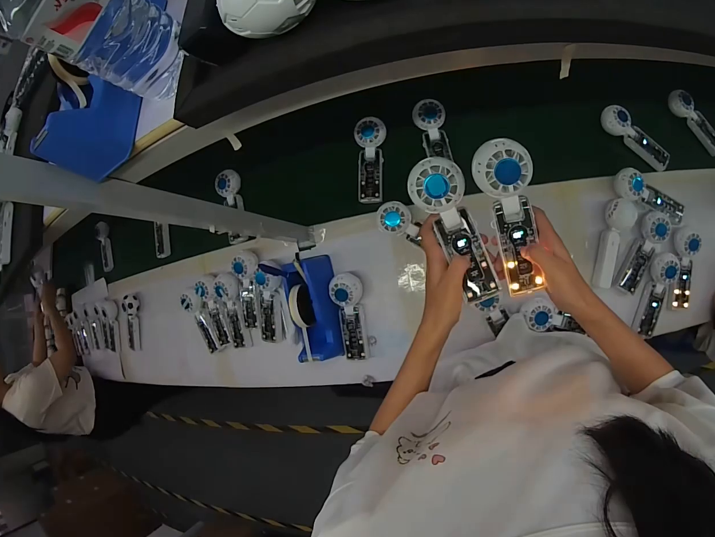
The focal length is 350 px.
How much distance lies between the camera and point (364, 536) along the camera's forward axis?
19.6cm

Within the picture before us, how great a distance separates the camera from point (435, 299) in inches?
14.73

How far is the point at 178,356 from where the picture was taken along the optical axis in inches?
33.92

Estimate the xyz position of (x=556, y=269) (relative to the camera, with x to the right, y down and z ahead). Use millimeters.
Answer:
(201, 1, 318)

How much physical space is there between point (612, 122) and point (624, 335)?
442 mm

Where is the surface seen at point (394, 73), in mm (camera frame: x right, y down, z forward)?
(20, -139, 225)

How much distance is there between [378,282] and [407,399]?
0.318m

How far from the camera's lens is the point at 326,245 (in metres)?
0.718

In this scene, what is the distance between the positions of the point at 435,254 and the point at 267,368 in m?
0.525

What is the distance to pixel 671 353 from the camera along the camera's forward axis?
92.0 cm

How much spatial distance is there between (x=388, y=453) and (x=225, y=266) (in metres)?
0.612

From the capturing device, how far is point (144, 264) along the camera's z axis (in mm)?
899

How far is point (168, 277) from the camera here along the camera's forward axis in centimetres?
85.6

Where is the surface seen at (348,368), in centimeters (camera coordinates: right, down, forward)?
(-2.3, 19.8, 68.6)

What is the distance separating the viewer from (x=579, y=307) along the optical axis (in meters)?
0.314

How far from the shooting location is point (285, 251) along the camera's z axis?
0.761m
